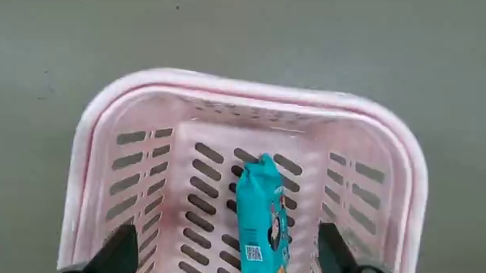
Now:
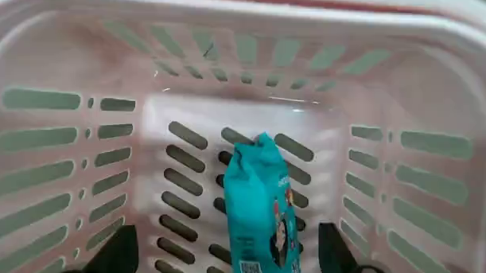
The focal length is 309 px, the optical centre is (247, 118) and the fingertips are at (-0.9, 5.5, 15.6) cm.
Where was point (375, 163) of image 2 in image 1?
[342, 181]
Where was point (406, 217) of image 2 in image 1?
[355, 218]
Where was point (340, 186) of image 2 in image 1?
[321, 195]
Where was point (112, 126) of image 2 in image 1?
[159, 148]
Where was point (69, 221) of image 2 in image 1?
[135, 212]
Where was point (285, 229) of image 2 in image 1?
[278, 224]
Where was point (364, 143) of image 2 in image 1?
[336, 165]
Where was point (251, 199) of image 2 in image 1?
[255, 202]
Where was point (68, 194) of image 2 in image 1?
[136, 195]
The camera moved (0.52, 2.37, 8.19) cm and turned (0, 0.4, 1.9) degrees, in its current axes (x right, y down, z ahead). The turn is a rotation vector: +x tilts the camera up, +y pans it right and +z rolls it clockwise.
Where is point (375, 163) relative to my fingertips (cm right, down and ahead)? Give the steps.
Same point in image 1: (342, 181)
Lens distortion: small
With the camera's turn undone = (342, 181) rotated by (0, -0.4, -1.9) degrees = (342, 178)
Parallax in x = 342 - 375 = -33 px
Pixels from centre = 342 - 247 = 95 px
Depth = (focal length × move right - pixels from centre × move ahead) / parallax = (309 × 0.52 - 95 × 8.19) / (-33) = (160.68 - 778.05) / (-33) = -617.37 / (-33) = 18.7 cm
Right of the camera = (x - centre x) × depth / focal length = (375 - 247) × 18.7 / 309 = 7.7 cm
Down from the camera = (y - centre y) × depth / focal length = (163 - 118) × 18.7 / 309 = 2.7 cm
Offset = (right, down, depth) - fingertips = (7.7, 2.7, 18.7) - (-0.9, 5.5, 15.6) = (8.6, -2.8, 3.1) cm
Is that point where the fingertips would close? no
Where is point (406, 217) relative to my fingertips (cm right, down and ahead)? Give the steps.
Same point in image 1: (355, 218)
Lens distortion: small
With the camera's turn undone = (355, 218) rotated by (0, -0.4, -1.9) degrees = (356, 214)
Parallax in x = 356 - 406 = -50 px
Pixels from centre = 356 - 247 = 109 px
Depth = (focal length × move right - pixels from centre × move ahead) / parallax = (309 × 0.52 - 109 × 8.19) / (-50) = (160.68 - 892.71) / (-50) = -732.03 / (-50) = 14.6 cm
Right of the camera = (x - centre x) × depth / focal length = (406 - 247) × 14.6 / 309 = 7.5 cm
Down from the camera = (y - centre y) × depth / focal length = (217 - 118) × 14.6 / 309 = 4.7 cm
Offset = (right, down, depth) - fingertips = (7.5, 4.7, 14.6) - (-0.9, 5.5, 15.6) = (8.4, -0.8, -1.0) cm
Is that point where the fingertips would close? no
